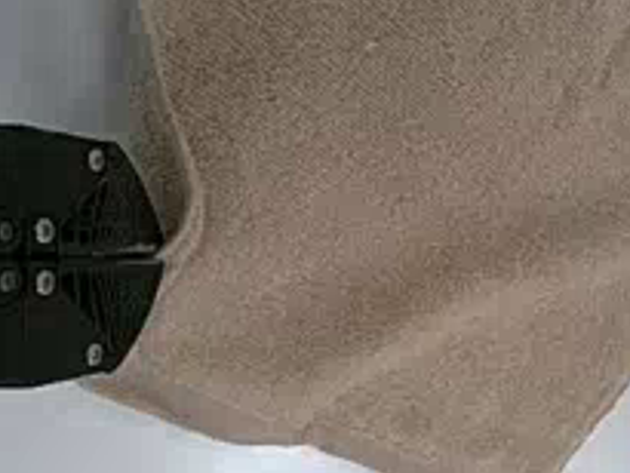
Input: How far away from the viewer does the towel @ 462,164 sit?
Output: 26.5 centimetres.
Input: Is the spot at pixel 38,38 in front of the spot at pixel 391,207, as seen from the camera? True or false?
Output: True.
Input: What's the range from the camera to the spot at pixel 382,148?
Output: 25.1 centimetres.
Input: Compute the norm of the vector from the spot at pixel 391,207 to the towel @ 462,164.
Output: 3.5 centimetres.
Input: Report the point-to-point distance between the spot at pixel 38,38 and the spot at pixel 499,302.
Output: 20.3 centimetres.
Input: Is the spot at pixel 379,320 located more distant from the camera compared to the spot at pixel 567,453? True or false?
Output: False.
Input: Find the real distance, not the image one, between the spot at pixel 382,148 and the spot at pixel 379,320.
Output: 7.0 centimetres.
